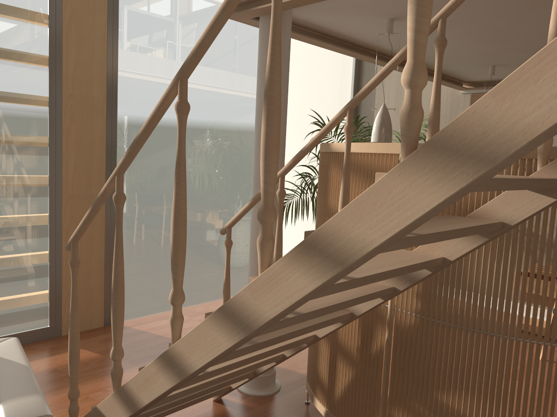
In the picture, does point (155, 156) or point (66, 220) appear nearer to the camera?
point (66, 220)

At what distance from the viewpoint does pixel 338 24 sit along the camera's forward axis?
3314mm

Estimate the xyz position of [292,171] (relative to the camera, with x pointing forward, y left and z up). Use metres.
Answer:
(5.75, -0.17, 0.44)

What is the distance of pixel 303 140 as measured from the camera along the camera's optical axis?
5841 mm

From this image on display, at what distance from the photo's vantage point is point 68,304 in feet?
13.0

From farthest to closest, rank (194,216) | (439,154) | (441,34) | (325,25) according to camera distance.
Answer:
(194,216)
(325,25)
(441,34)
(439,154)

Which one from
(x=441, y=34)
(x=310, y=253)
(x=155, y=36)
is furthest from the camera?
(x=155, y=36)

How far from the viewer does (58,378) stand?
10.6 ft

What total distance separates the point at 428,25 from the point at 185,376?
1.27 m

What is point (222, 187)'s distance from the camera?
501 centimetres

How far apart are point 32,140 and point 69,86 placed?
0.52 metres

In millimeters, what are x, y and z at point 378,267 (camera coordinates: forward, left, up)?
(1666, -345, -206)

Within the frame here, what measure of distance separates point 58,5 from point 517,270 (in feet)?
11.9

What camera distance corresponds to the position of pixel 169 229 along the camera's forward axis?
4.61m

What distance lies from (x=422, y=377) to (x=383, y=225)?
1438 millimetres

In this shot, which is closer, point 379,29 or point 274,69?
point 274,69

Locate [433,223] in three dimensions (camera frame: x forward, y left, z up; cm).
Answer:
(159, -51, -5)

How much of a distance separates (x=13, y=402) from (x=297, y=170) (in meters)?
4.35

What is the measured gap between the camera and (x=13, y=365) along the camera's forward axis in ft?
6.97

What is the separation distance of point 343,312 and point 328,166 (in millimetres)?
875

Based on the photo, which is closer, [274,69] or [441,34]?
[274,69]

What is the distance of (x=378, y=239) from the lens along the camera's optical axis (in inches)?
41.3

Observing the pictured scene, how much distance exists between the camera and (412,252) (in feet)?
6.51
